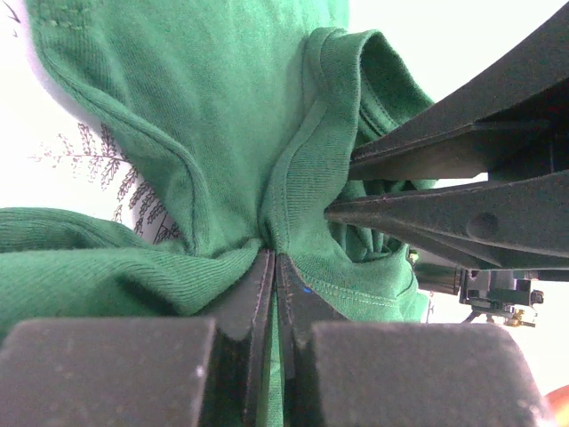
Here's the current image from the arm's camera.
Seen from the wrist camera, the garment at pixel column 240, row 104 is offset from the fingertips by 1.3 cm to the left.
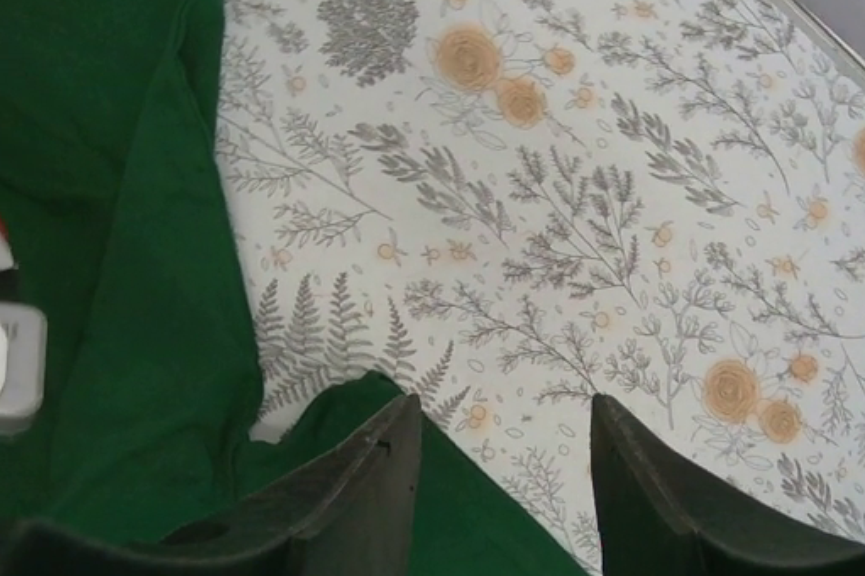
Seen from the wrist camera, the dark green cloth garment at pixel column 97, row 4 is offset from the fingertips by 22.0 cm to the left.
